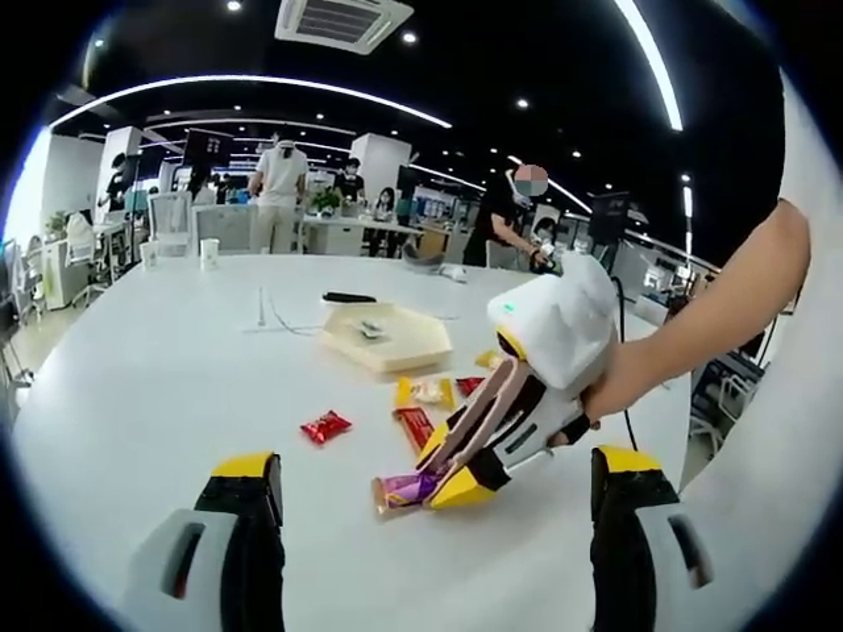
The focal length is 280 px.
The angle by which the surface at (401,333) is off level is 2°.
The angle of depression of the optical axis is 20°.
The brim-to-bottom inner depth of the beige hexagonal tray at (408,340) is 2.4 cm.
